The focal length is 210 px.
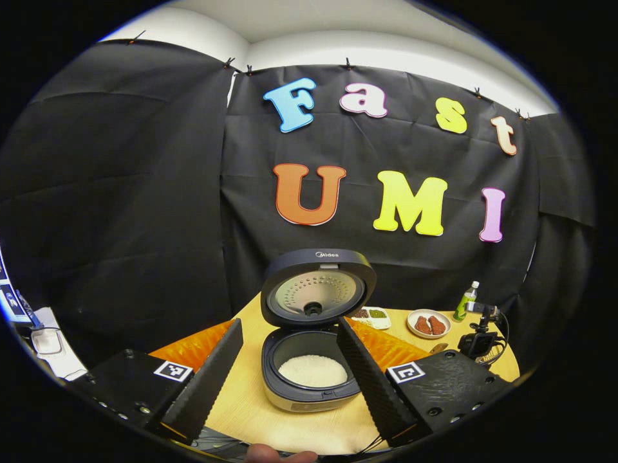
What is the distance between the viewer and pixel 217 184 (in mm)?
843

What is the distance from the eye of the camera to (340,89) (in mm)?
753

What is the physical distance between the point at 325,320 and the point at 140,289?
2.227 feet

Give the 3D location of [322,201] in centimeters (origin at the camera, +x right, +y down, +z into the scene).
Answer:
(5.9, -14.2, 85.0)

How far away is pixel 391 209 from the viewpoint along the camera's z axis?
0.811 metres

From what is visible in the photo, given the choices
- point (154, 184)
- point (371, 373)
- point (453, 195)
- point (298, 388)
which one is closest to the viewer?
point (371, 373)

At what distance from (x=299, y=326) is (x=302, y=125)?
880 mm

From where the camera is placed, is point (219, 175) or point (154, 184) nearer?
point (154, 184)

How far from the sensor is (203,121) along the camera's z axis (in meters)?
0.693

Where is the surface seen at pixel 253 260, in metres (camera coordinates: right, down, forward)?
(-0.259, 0.153, 0.936)

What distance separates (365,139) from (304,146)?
0.889ft

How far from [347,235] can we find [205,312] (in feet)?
2.589

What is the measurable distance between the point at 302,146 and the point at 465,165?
778 mm

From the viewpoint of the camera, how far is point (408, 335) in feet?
1.867

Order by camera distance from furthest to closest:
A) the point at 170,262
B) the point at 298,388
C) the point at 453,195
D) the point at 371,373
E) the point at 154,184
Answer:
the point at 453,195 > the point at 170,262 > the point at 154,184 > the point at 298,388 > the point at 371,373

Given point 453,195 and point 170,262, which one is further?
point 453,195

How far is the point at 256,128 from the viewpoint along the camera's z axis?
2.747 feet

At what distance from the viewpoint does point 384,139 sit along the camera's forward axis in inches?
30.55

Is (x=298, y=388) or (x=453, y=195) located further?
(x=453, y=195)

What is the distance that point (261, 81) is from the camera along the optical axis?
2.573 feet

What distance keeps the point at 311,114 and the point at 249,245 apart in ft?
2.484

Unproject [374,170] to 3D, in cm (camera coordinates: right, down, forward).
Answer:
(28.0, -29.4, 80.3)

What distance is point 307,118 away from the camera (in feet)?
2.638
